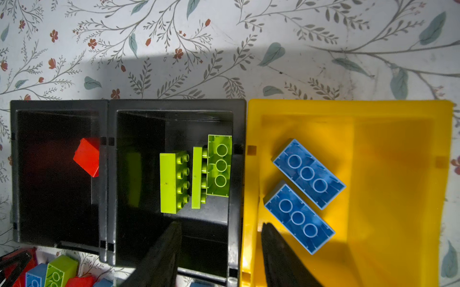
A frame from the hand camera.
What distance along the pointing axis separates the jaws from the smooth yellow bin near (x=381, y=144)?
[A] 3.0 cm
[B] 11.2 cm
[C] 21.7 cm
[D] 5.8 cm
[D]
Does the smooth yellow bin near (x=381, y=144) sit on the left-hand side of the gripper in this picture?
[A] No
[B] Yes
[A]
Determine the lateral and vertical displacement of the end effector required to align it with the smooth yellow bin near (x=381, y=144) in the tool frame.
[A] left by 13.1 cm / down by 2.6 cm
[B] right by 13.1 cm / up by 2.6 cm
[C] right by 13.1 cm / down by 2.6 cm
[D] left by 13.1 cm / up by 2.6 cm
[B]
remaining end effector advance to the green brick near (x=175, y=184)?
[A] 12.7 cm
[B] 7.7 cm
[B]
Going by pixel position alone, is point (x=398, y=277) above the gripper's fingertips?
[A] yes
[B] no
[B]
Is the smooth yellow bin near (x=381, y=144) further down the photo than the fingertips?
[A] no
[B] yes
[A]
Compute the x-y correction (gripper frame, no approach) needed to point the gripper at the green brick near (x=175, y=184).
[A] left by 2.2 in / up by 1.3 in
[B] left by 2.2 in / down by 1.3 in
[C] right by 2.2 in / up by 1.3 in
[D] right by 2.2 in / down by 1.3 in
[B]
